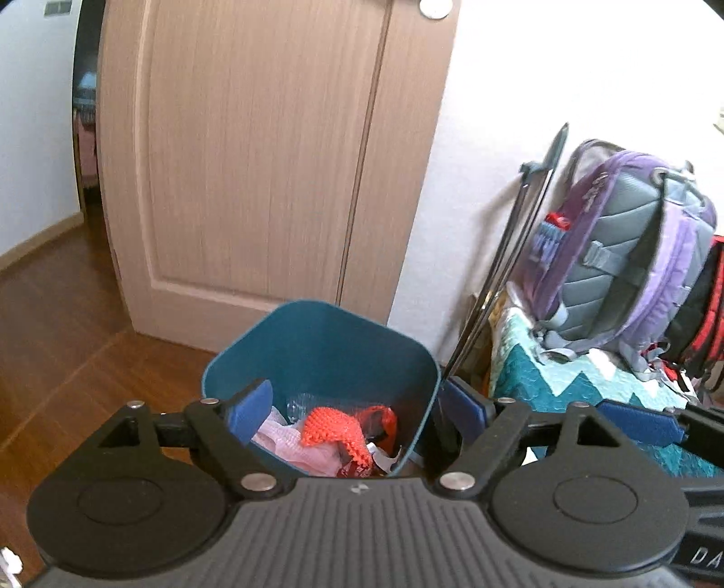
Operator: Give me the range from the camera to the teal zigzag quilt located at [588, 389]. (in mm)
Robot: It's 495 millimeters away.
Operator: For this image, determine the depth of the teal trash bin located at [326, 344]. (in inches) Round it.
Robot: Close to 19 inches.
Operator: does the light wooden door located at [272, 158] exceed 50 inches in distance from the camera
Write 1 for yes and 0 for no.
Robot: 0
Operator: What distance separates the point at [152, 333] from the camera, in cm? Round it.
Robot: About 91 centimeters from the camera.
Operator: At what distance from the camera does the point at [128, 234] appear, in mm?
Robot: I'd say 727 millimeters.
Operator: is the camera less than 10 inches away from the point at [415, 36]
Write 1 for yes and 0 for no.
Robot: 0
